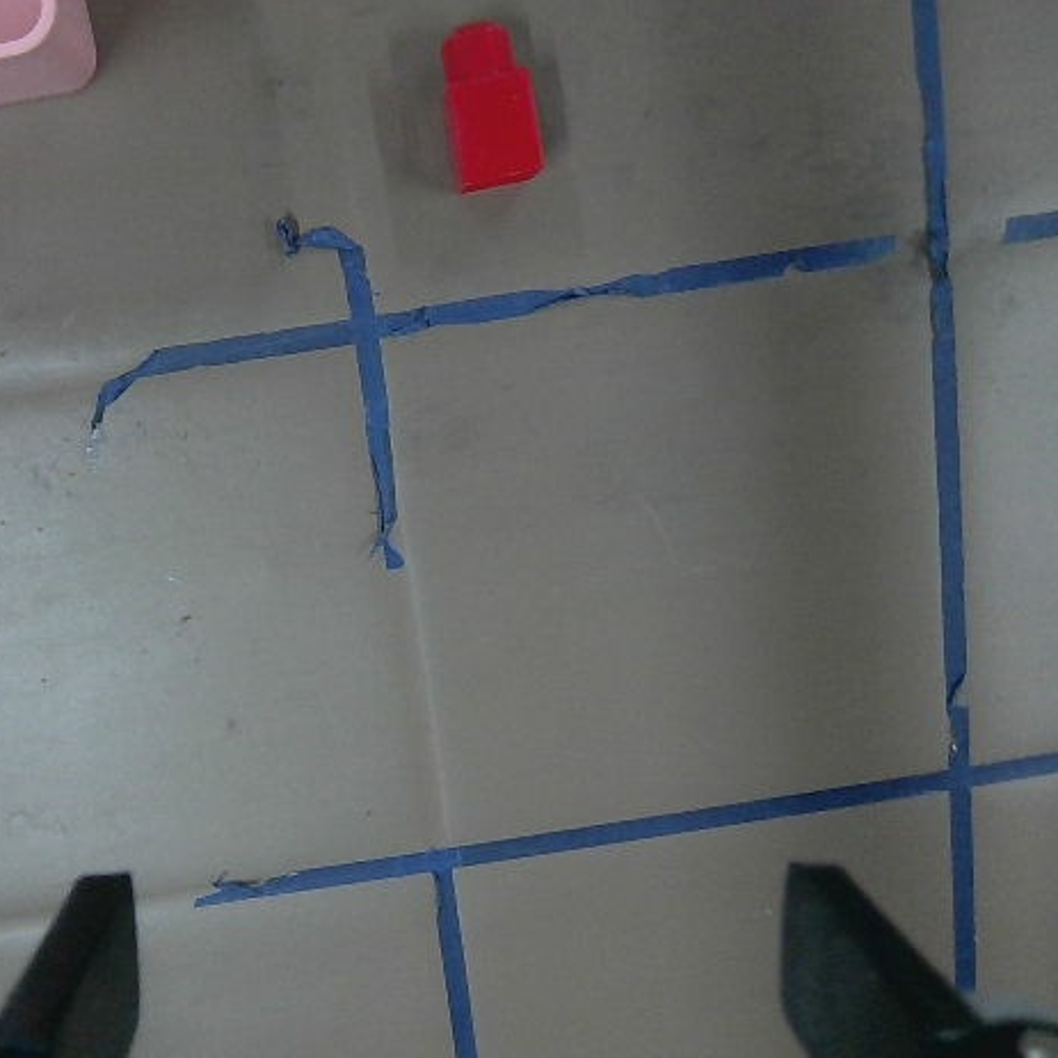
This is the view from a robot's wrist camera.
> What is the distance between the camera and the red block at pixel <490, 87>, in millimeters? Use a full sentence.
The red block at pixel <490, 87> lies at roughly 390 mm from the camera.
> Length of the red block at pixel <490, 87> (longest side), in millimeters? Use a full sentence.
Based on the photo, the length of the red block at pixel <490, 87> is estimated at 60 mm.
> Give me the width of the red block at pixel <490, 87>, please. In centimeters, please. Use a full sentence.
The estimated width of the red block at pixel <490, 87> is 3.3 cm.
